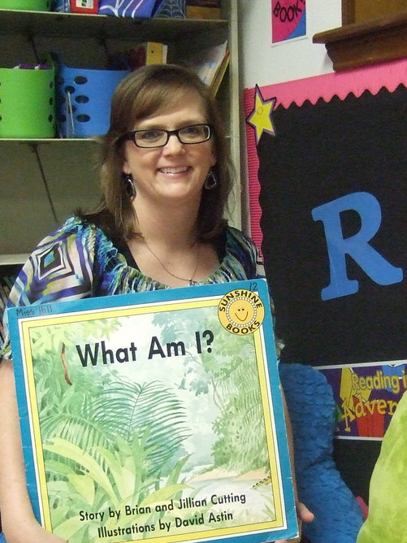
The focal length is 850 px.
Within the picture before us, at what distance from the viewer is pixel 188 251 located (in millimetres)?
1621

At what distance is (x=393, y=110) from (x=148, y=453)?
83 centimetres

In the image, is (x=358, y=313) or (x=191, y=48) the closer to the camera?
(x=358, y=313)

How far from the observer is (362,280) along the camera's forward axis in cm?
179

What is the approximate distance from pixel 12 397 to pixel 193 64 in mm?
1236

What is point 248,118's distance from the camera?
2225mm

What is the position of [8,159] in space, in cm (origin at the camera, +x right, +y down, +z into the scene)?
(-52, -30, 235)

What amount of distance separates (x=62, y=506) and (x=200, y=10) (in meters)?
1.40

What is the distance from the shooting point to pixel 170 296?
1.41 m

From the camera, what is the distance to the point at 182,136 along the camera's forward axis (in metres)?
1.50

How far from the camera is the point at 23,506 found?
1348 millimetres

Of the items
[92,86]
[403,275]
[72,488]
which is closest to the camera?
[72,488]

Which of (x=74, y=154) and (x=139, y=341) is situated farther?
(x=74, y=154)

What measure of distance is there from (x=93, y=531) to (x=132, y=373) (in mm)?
256

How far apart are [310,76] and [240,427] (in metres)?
0.92

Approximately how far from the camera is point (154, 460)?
137 cm

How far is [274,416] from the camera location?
141cm

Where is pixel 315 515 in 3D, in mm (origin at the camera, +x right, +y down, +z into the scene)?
(225, 493, 1687)

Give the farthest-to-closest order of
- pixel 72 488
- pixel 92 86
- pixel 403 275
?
1. pixel 92 86
2. pixel 403 275
3. pixel 72 488

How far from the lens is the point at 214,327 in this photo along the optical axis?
141cm

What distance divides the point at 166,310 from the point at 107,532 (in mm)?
364

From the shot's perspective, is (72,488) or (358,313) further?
(358,313)

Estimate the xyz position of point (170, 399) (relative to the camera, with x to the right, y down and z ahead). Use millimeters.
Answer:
(-55, 210, 1399)
